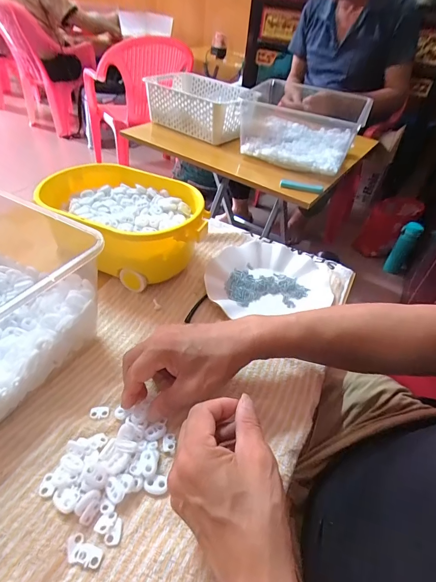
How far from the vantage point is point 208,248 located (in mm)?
567

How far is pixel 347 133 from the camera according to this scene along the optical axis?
0.959 metres

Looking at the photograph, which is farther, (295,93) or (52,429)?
(295,93)

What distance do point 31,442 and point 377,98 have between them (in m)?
1.412

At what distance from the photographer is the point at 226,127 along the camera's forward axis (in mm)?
902

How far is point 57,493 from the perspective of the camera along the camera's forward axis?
280 millimetres

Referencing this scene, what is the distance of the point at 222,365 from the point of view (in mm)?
311

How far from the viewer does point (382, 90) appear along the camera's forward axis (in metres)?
1.160

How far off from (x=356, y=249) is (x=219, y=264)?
1.191m

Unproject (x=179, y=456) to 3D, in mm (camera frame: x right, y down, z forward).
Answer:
(-27, 117, 233)

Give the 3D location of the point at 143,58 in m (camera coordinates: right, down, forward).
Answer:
(-0.307, -0.962, 1.361)

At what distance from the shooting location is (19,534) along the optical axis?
0.265 m

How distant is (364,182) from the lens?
1.853 meters

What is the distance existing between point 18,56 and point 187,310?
2243mm

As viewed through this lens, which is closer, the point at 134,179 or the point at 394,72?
the point at 134,179

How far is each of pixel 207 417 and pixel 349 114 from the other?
3.894 feet

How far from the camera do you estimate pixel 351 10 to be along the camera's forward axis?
1.166m

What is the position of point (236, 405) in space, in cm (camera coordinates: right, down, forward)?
(1.6, 9.9, 28.6)

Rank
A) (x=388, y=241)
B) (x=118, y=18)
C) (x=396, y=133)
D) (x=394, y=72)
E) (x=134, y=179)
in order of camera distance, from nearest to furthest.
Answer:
(x=134, y=179)
(x=394, y=72)
(x=388, y=241)
(x=396, y=133)
(x=118, y=18)

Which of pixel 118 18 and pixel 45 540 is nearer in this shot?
pixel 45 540

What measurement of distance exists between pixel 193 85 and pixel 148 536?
3.863 feet

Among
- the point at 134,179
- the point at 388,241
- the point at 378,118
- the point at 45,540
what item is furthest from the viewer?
the point at 388,241

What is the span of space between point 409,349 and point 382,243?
1273 millimetres
